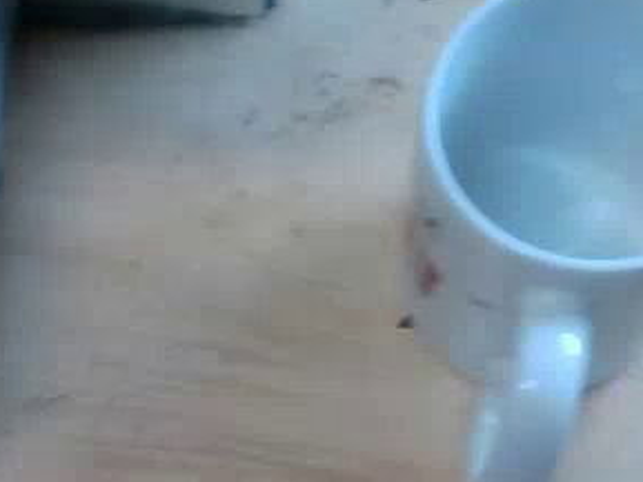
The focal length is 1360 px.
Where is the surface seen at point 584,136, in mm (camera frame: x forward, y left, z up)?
(395, -75, 30)

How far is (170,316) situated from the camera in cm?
40.4

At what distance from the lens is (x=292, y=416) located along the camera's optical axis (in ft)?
1.28

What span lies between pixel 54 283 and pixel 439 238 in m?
0.14

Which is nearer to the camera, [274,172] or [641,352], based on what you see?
[641,352]

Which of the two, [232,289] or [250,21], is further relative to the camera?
[250,21]

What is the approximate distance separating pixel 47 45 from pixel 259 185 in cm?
8.7

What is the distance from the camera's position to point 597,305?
325mm

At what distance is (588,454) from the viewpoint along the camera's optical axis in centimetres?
38.7

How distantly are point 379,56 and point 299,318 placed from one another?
9.4cm

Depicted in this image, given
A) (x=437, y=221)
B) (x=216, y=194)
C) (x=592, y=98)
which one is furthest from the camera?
(x=216, y=194)

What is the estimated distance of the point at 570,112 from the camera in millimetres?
388

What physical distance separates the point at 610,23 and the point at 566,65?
20 mm

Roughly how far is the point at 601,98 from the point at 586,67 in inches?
0.52

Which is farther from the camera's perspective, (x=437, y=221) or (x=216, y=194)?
(x=216, y=194)

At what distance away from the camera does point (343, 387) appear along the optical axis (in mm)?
395

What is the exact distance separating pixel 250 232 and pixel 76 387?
0.233ft

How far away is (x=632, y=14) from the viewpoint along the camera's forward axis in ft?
1.14

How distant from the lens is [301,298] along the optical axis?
16.01 inches

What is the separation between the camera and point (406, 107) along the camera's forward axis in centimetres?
43.3

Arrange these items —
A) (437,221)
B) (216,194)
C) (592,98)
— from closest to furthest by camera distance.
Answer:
1. (437,221)
2. (592,98)
3. (216,194)

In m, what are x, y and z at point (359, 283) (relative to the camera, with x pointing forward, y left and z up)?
(0.409, -0.011, -0.013)

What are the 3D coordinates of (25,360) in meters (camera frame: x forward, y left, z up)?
(0.398, 0.088, -0.036)
